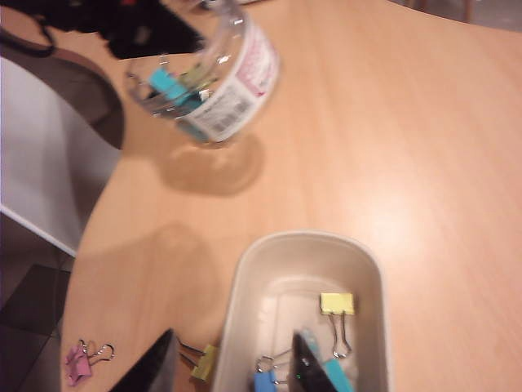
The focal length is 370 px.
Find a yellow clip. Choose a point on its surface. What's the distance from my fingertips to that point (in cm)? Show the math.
Where the fingertips would meet: at (230, 339), depth ≈ 9.6 cm
Yellow clip: at (334, 302), depth ≈ 30.4 cm
Forward = object depth − fingertip depth = 30.4 − 9.6 = 20.8 cm
Right of the fingertips ≈ 6.5 cm
Down from the fingertips ≈ 5.1 cm
Straight-line distance = √(forward² + right² + down²) = √(20.8² + 6.5² + 5.1²) = 22.4 cm
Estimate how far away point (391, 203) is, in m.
0.388
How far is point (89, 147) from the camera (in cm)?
68.5
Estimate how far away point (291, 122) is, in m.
0.483
